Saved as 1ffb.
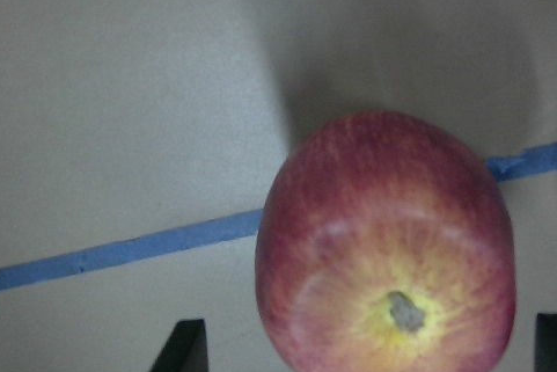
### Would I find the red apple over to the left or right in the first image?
right

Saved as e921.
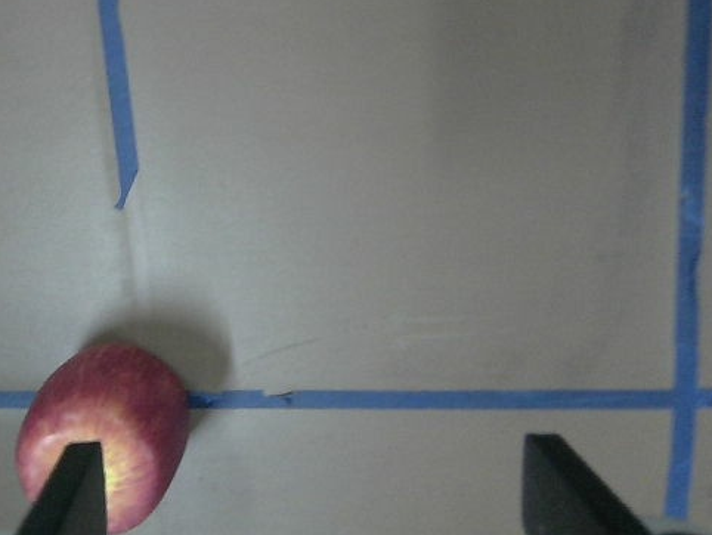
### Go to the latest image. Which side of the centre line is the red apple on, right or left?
left

